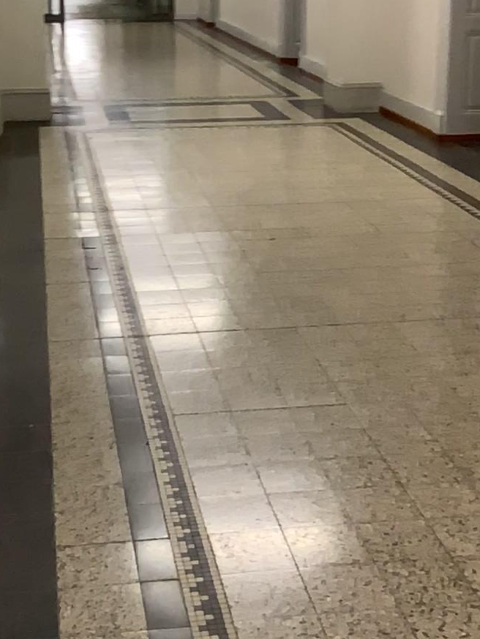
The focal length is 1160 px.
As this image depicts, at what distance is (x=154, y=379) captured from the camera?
13.8ft

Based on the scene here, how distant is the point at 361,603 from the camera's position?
2856mm

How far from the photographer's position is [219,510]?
3291 mm

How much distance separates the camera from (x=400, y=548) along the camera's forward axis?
310cm

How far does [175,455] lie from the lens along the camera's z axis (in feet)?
11.9

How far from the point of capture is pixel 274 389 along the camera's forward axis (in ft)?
13.5

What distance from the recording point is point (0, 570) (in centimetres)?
297
